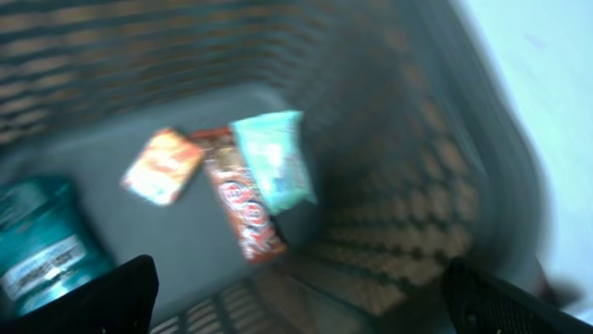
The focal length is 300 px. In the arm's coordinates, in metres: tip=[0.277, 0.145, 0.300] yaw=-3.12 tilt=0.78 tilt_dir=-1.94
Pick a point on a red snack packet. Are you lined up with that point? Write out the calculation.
Red snack packet: pixel (262, 245)
Going straight down, the gripper lands at: (212, 252)
Offset right in the image ≈ 0.055 m
Offset up in the image ≈ 0.009 m
Image right, in the arm's axes = (cos(yaw), sin(yaw)) = (cos(-3.12), sin(-3.12)) = (-1.000, -0.022)
Image up, in the arm's axes = (-sin(yaw), cos(yaw)) = (0.022, -1.000)
Move = offset right × image right + offset up × image up = 0.055 × (-1.000, -0.022) + 0.009 × (0.022, -1.000) = (-0.055, -0.010) m
Goal = tip + move = (0.277, 0.145) + (-0.055, -0.010) = (0.222, 0.135) m
Length of the move = √((-0.055)² + (-0.010)²) = 0.056 m
Lined up (within 0.02 m)? 0.056 ≥ 0.02, so no
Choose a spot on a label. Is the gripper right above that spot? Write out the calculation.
Label: pixel (48, 263)
Going straight down, the gripper lands at: (212, 252)
Offset right in the image ≈ -0.148 m
Offset up in the image ≈ -0.010 m
Image right, in the arm's axes = (cos(yaw), sin(yaw)) = (cos(-3.12), sin(-3.12)) = (-1.000, -0.022)
Image up, in the arm's axes = (-sin(yaw), cos(yaw)) = (0.022, -1.000)
Move = offset right × image right + offset up × image up = -0.148 × (-1.000, -0.022) + (-0.010) × (0.022, -1.000) = (0.148, 0.013) m
Goal = tip + move = (0.277, 0.145) + (0.148, 0.013) = (0.425, 0.158) m
Length of the move = √(0.148² + 0.013²) = 0.149 m
Lined up (within 0.02 m)? 0.149 ≥ 0.02, so no
